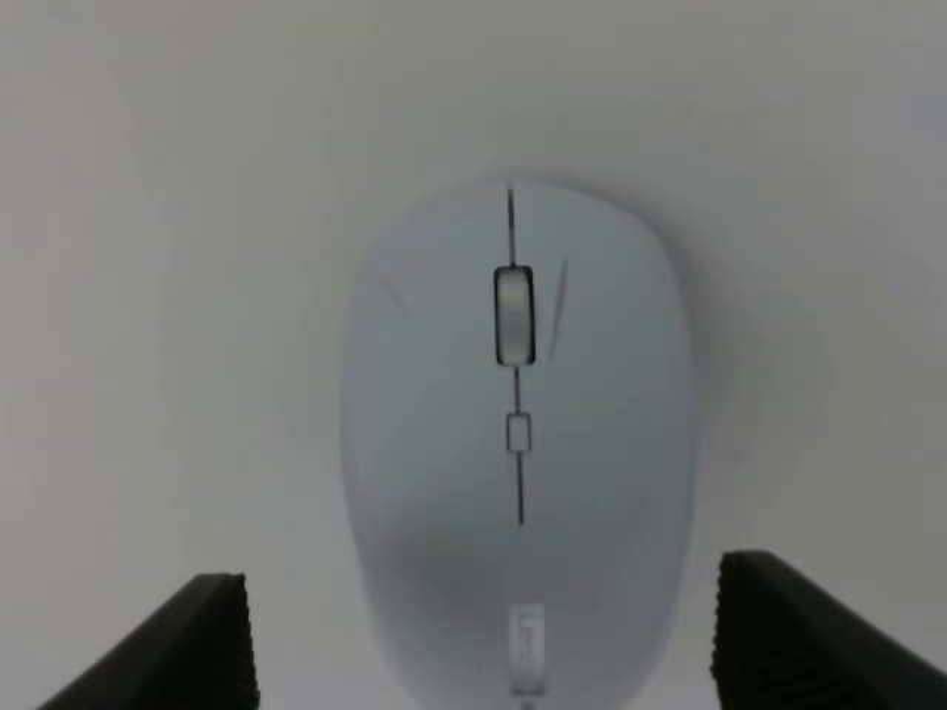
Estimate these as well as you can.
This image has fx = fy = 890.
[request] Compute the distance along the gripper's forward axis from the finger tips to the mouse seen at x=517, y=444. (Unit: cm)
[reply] Roughly 2.1 centimetres
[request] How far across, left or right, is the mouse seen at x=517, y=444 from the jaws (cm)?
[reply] 0.2 centimetres right
